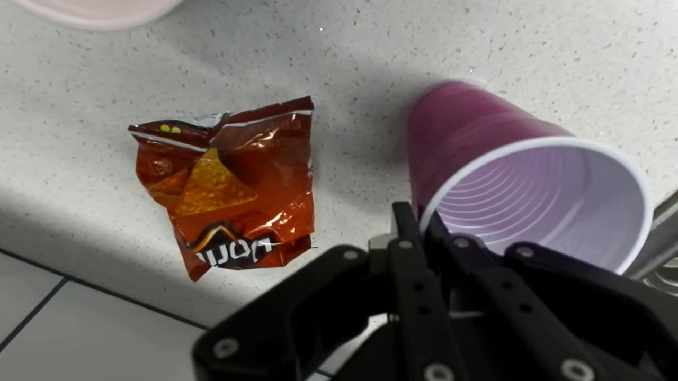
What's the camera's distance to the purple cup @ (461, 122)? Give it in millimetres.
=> 170
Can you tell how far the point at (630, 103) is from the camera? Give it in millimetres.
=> 230
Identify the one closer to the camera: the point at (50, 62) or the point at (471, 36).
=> point at (471, 36)
